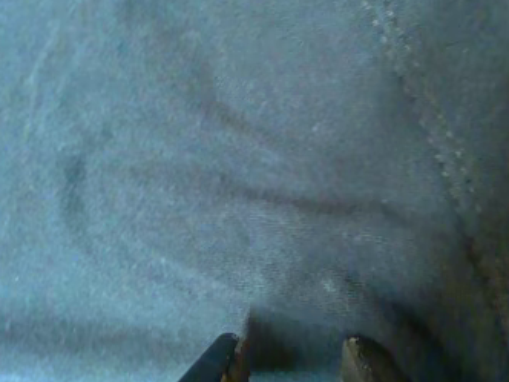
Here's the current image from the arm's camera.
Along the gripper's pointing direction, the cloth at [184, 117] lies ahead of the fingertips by 0.7 inches.
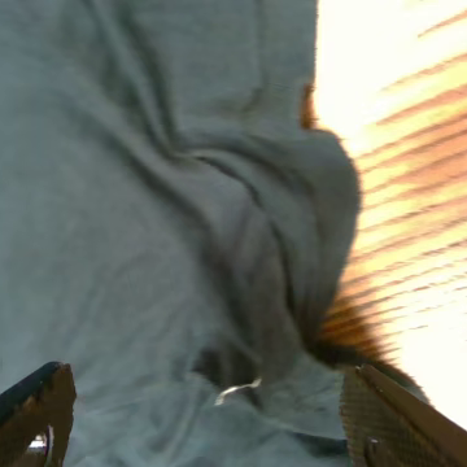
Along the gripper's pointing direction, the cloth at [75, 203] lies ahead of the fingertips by 3.6 inches.
